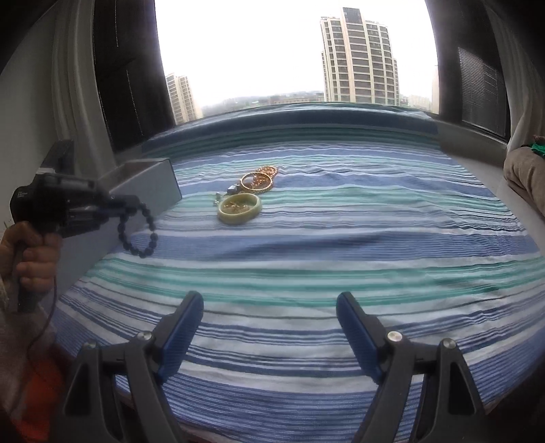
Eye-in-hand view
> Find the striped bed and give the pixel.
x=341, y=245
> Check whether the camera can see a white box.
yes
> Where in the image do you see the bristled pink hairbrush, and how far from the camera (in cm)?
not in frame
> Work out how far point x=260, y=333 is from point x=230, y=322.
~3.3 centimeters
